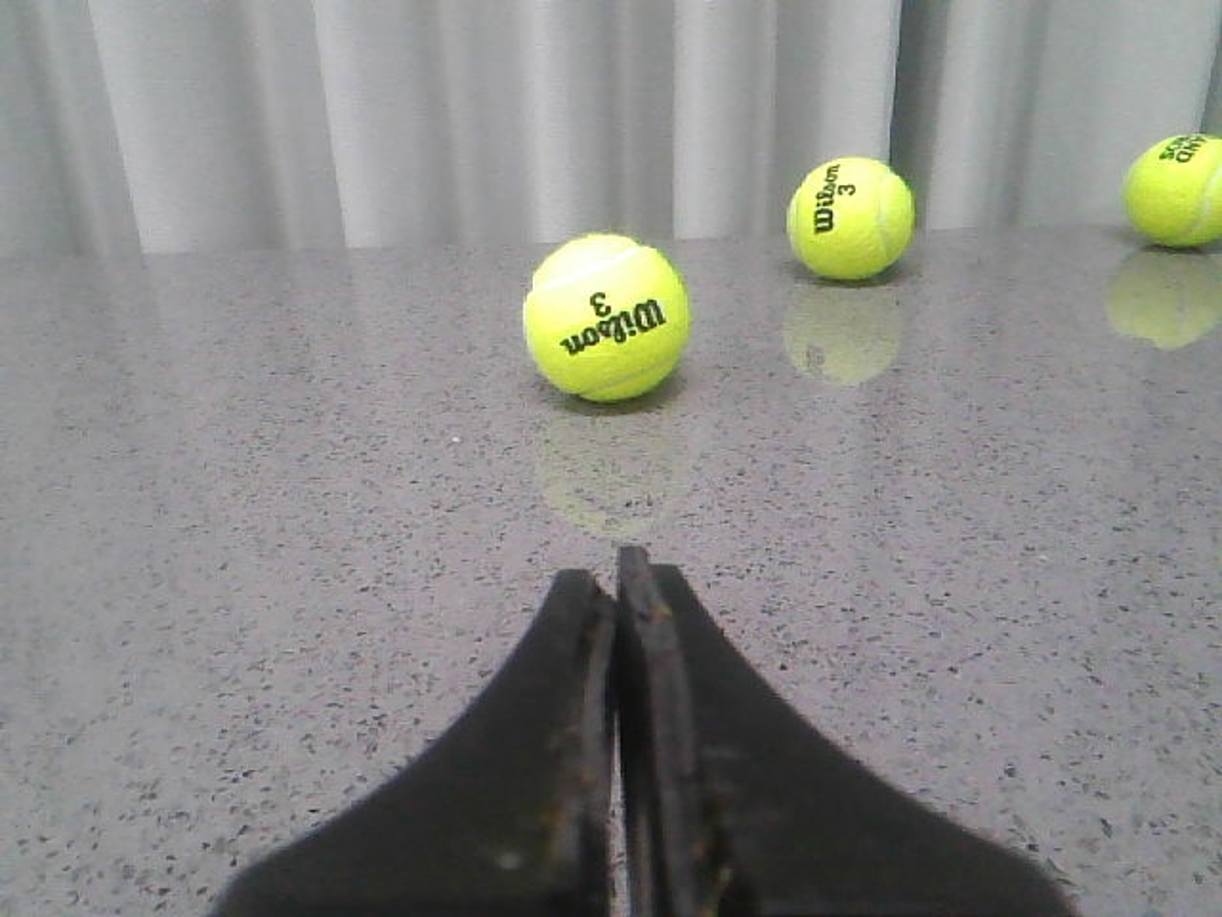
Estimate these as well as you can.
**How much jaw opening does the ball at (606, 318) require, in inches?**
About 2.6 in

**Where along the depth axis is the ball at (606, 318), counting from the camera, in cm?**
About 35.8 cm

